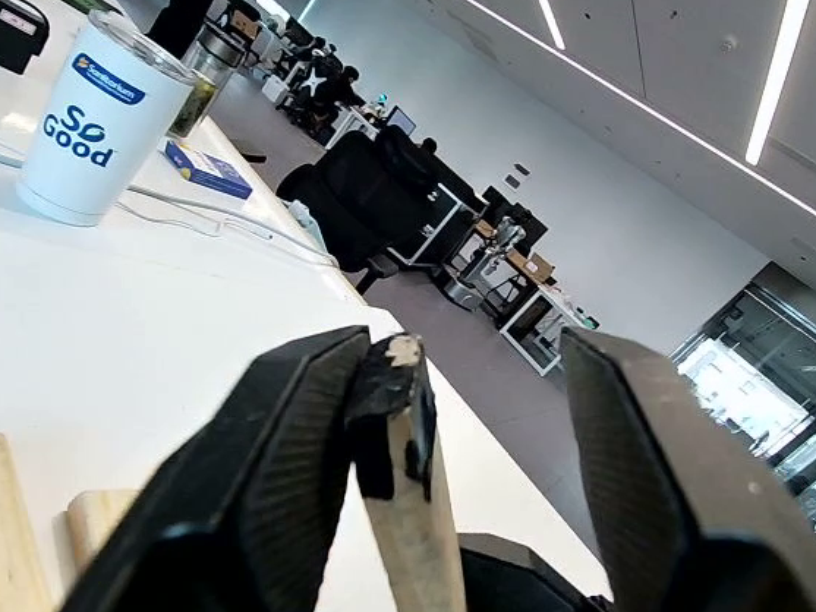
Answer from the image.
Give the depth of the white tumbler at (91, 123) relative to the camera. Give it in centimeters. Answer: Approximately 36 centimeters.
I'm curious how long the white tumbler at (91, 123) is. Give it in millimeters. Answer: Approximately 178 millimeters.
